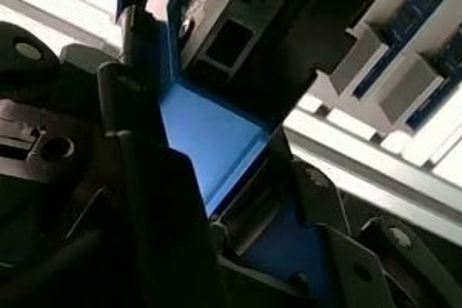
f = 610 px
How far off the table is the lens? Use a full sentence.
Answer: The camera is 30.6 cm above the table.
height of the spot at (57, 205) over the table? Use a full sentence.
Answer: Measured up from the table, the spot at (57, 205) is at 22.1 cm.
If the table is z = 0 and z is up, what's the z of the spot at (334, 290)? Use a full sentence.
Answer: The spot at (334, 290) is 24.2 cm above the table.
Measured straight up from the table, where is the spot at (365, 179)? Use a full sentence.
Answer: Measured up from the table, the spot at (365, 179) is at 0.0 cm.
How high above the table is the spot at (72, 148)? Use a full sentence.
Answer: Measured up from the table, the spot at (72, 148) is at 21.5 cm.
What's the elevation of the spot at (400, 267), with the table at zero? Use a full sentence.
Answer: Measured up from the table, the spot at (400, 267) is at 22.3 cm.
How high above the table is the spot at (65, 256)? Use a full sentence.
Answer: Relative to the table, the height of the spot at (65, 256) is 24.7 cm.
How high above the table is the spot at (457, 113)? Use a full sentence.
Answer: Relative to the table, the height of the spot at (457, 113) is 0.0 cm.
